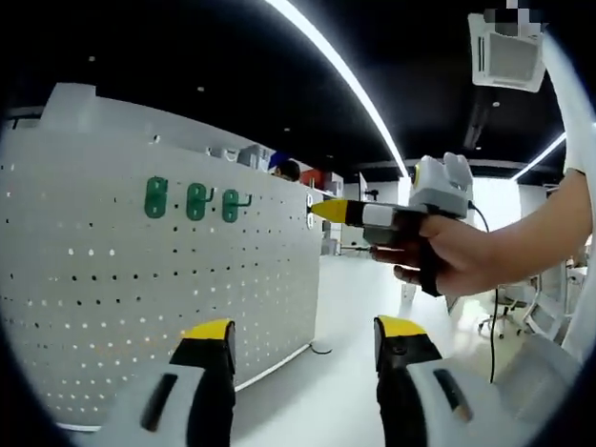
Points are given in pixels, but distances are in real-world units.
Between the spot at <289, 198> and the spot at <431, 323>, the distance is 59 centimeters.
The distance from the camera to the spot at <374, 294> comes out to 84 centimeters.
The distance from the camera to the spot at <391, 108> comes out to 252 centimeters.
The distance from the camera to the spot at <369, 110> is 222 centimeters.
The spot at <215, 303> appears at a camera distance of 24 centimeters.
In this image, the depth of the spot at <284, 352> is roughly 36 centimeters.
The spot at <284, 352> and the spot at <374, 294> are 62 centimeters apart.
